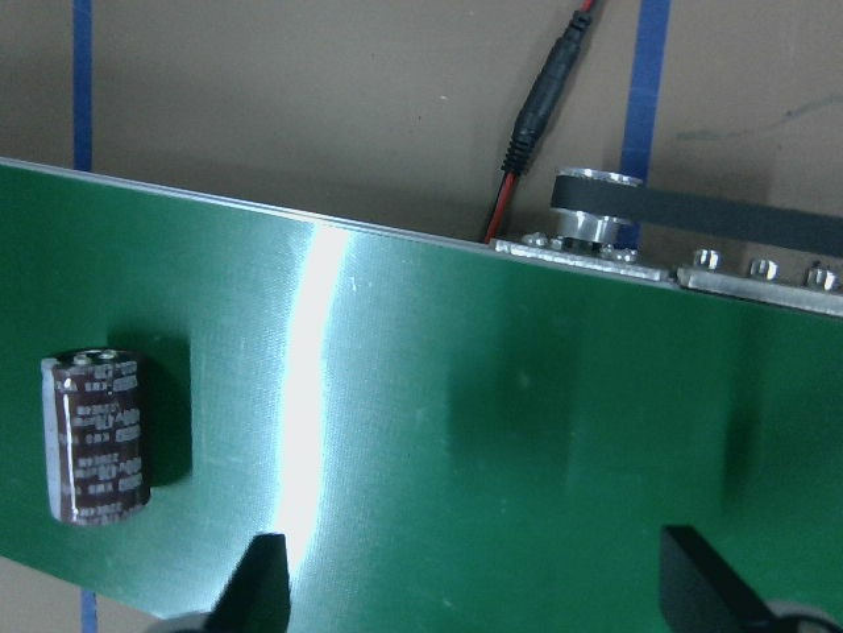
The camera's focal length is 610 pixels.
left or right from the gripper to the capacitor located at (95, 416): left
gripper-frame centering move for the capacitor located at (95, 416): left by 11.6cm; up by 2.5cm
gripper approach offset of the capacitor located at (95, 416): 3.5cm
